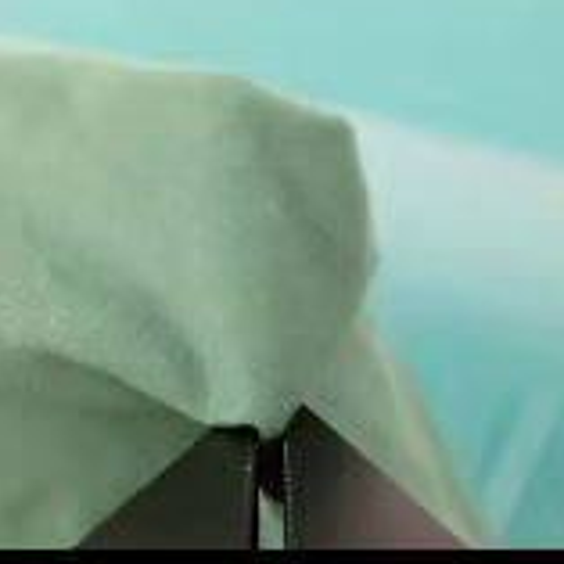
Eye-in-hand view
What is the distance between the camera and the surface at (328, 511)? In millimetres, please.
roughly 115 millimetres
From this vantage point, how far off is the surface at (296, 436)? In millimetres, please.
roughly 144 millimetres
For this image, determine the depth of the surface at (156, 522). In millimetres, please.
roughly 111 millimetres
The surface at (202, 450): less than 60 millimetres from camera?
no
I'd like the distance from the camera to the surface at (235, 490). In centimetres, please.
roughly 12.5 centimetres
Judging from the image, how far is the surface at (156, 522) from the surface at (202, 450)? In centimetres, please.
roughly 2.7 centimetres
